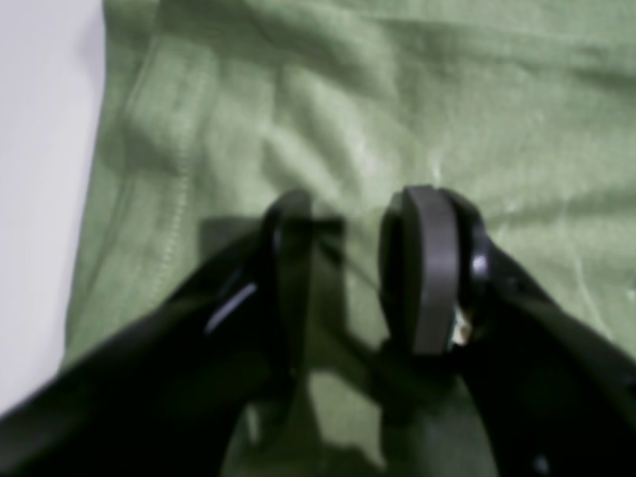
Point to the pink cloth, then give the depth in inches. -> No pink cloth visible.
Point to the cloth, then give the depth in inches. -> (566,121), 4.9 inches
